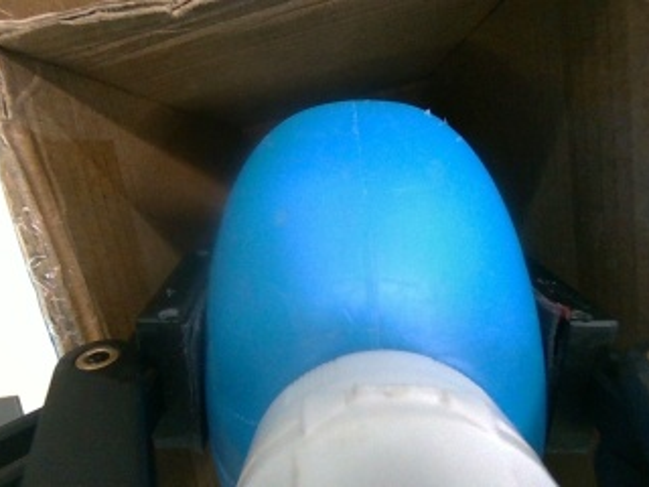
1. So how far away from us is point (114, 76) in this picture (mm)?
about 90 mm
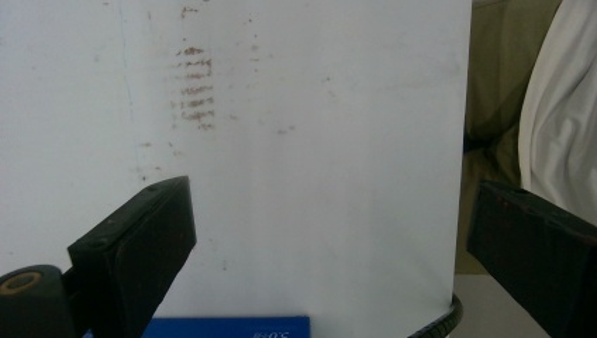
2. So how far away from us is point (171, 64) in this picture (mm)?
about 267 mm
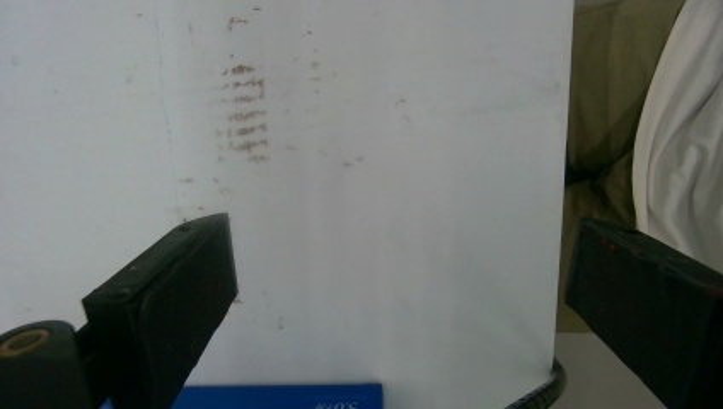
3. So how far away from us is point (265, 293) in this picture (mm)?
about 292 mm
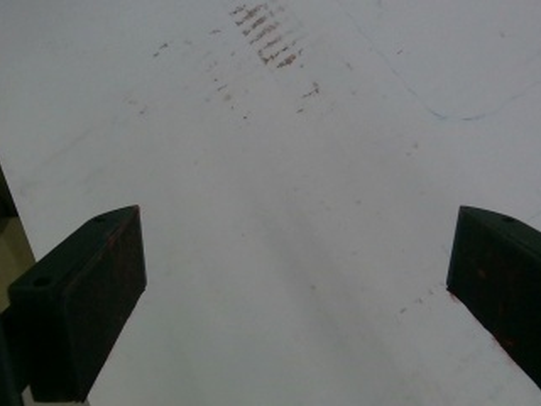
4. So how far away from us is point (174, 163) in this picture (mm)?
about 256 mm
